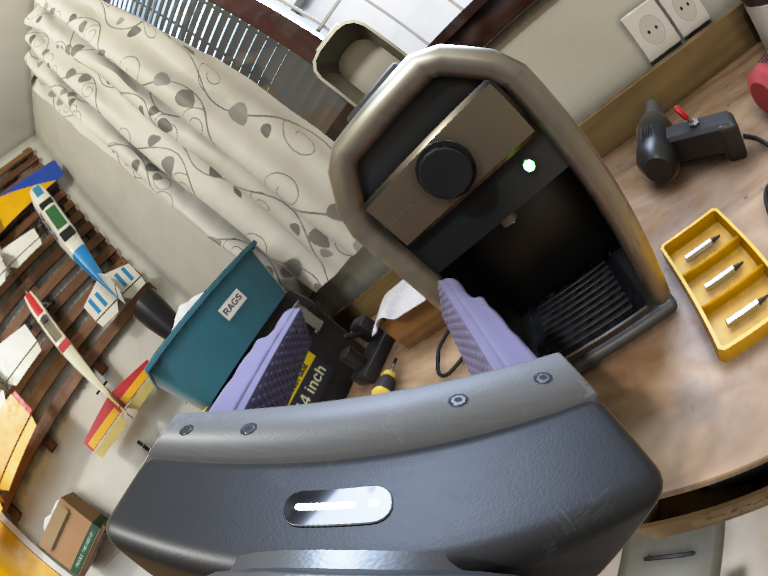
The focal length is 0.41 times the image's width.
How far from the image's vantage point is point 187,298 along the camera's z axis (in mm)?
1253

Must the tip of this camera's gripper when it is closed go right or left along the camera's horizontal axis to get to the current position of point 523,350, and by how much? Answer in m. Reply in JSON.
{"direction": "right", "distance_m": 0.052}

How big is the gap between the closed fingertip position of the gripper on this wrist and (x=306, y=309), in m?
0.496

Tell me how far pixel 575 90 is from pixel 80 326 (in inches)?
67.46

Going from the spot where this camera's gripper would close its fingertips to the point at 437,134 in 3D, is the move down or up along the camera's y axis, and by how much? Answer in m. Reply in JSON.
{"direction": "up", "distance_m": 0.105}

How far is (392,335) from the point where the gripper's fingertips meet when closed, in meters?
0.369

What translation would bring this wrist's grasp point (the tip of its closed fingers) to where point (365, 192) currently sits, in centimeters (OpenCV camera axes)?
(-0.6, -7.9, 2.1)

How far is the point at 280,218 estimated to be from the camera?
642 mm

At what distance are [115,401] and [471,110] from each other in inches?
47.33

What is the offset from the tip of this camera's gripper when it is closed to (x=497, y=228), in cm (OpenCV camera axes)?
(11.7, -7.2, 10.4)

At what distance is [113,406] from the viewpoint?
0.770m

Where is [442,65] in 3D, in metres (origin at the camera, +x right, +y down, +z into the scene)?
(0.032, -0.122, 0.142)

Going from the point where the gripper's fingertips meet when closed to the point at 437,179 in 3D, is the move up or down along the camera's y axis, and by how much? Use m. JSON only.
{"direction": "up", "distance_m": 0.078}

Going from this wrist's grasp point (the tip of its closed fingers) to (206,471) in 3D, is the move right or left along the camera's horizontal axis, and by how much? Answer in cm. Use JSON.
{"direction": "left", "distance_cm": 3.1}

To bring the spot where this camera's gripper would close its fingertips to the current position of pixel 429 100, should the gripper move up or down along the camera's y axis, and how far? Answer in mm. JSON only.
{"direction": "up", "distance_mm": 125}

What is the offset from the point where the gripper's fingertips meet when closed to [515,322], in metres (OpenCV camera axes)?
(0.147, 0.022, 0.131)

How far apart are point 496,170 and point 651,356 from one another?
194 mm

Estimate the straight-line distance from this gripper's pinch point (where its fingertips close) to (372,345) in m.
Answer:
0.457

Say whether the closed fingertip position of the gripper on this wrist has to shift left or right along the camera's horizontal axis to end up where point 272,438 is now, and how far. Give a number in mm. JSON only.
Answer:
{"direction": "left", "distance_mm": 18}

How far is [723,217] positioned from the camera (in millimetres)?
155
